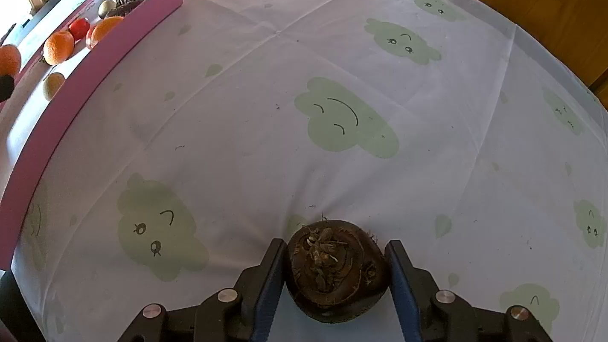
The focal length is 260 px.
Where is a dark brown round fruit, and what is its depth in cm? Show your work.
Position in the image: (337, 270)
Edges: (289, 291), (378, 247)
Span in pixels = √((378 − 289)² + (291 − 247)²) = 99 px
Real span ≈ 4.0 cm
Depth = focal length × real span / span in pixels = 260 × 4.0 / 99 = 10.5 cm
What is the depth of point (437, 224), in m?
0.134
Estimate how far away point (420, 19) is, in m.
0.205
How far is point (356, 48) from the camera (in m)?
0.177
